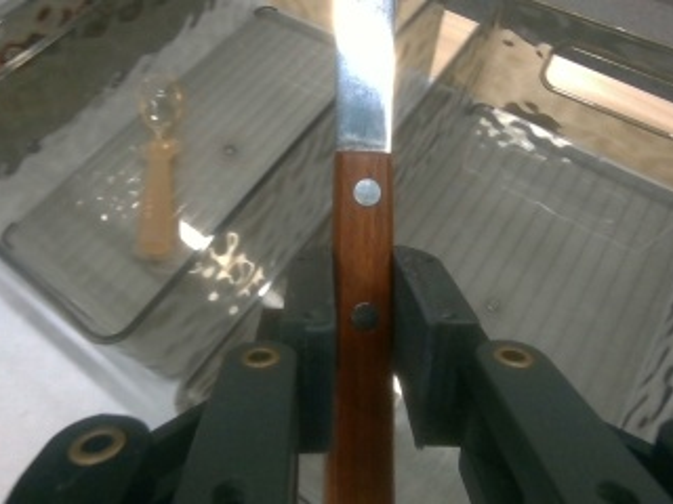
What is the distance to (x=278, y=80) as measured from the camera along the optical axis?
1.046 ft

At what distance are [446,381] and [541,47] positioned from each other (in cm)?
25.1

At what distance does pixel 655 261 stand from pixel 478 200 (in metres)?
0.099

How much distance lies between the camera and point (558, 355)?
0.231 metres

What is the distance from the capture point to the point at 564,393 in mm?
62

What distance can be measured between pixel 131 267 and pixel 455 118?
0.703 ft

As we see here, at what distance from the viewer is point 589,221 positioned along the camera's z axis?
0.266 m

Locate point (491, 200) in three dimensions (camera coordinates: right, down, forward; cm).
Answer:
(9.1, -3.0, 27.3)

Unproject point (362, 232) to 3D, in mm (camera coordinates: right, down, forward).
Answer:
(5, -4, 93)

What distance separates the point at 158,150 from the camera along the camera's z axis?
277mm

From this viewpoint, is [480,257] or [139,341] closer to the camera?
[139,341]

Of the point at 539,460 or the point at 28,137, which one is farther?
the point at 28,137

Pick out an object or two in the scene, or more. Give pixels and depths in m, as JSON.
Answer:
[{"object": "small pale spoon", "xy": [154, 198], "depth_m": 0.263}, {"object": "knife", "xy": [362, 211], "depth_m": 0.094}, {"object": "bin floor", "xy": [549, 261], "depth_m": 0.255}]

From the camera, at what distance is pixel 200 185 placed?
27.8 cm

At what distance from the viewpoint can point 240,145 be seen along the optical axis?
0.959 feet

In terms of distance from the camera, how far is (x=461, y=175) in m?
0.281

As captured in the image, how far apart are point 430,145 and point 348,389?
0.679 feet

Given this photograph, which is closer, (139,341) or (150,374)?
(139,341)
